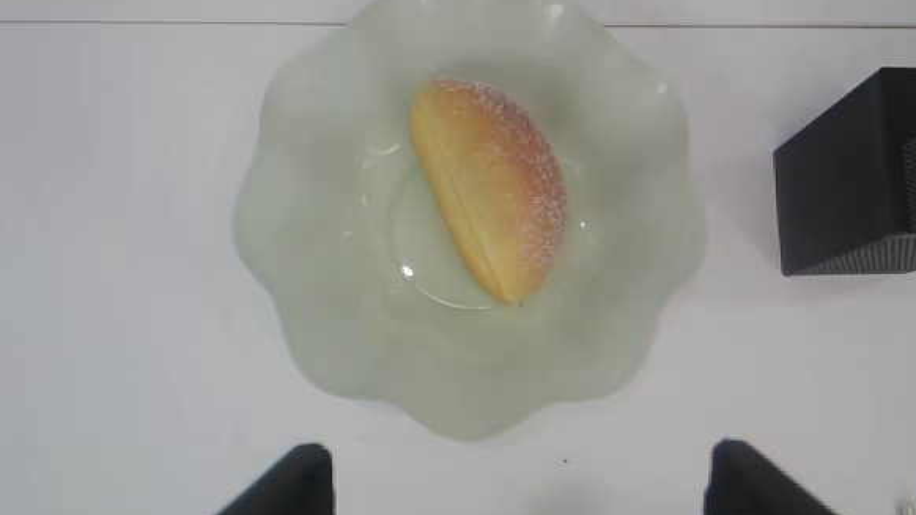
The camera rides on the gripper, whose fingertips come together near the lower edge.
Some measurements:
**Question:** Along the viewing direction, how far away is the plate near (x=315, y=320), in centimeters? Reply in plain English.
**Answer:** Roughly 36.4 centimetres.

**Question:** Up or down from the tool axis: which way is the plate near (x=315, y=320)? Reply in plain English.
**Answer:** Move the gripper down.

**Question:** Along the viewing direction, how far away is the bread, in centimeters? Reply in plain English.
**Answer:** Roughly 35.8 centimetres.

